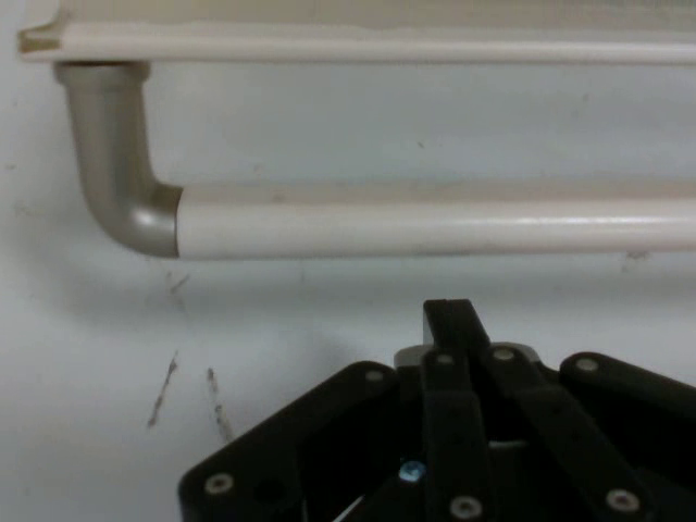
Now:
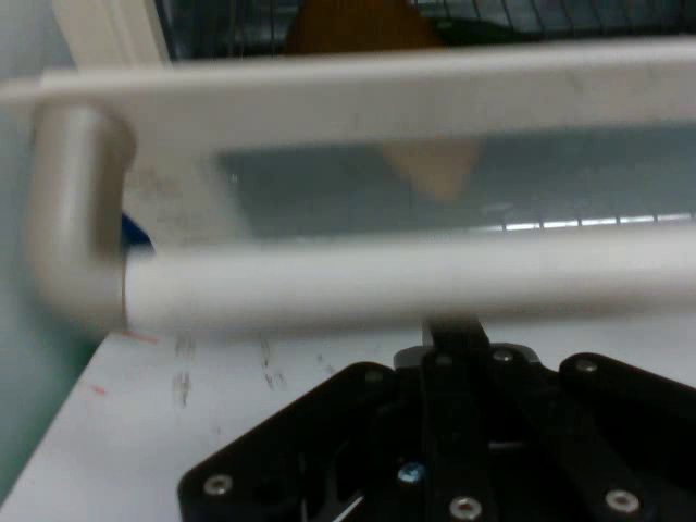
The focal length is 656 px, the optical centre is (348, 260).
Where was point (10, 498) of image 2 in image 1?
out of view
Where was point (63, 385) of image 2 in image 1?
out of view
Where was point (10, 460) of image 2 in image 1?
out of view
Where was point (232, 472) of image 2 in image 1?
on the gripper
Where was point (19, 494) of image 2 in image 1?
out of view
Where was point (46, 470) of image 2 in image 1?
out of view
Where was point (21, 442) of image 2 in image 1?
out of view
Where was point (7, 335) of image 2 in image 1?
out of view
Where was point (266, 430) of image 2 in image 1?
on the gripper
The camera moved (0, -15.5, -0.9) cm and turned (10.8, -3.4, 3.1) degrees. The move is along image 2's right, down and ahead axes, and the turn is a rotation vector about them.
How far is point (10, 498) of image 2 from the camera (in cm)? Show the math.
Same point in image 1: out of view, so can't triangulate
Depth by eye ≈ 35.0 cm
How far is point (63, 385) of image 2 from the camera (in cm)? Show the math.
Same point in image 1: out of view, so can't triangulate
Depth by eye ≈ 43.2 cm
